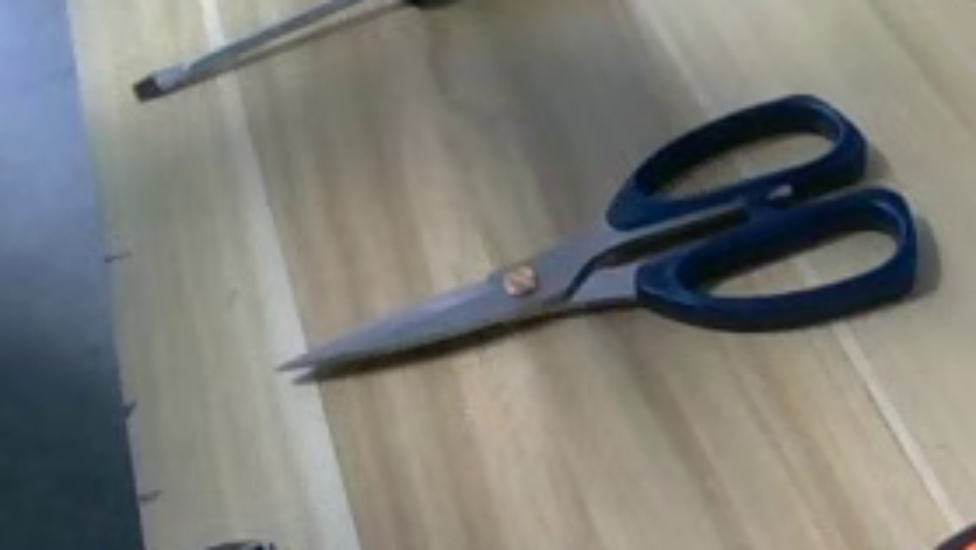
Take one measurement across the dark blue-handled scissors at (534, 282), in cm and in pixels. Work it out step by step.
Physical size ≈ 15.6 cm
Opposite edges: (338, 336), (878, 189)
Apparent size = √((878 − 338)² + (336 − 189)²) = 560 px
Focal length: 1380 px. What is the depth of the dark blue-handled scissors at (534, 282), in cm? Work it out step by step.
Distance = focal length × physical size / apparent size = 1380 × 15.6 / 560 = 38.4 cm
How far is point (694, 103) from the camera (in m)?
0.426
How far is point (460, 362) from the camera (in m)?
0.378
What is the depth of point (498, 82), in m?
0.445
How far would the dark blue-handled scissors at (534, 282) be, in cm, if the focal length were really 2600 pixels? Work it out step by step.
Distance = focal length × physical size / apparent size = 2600 × 15.6 / 560 = 72.4 cm
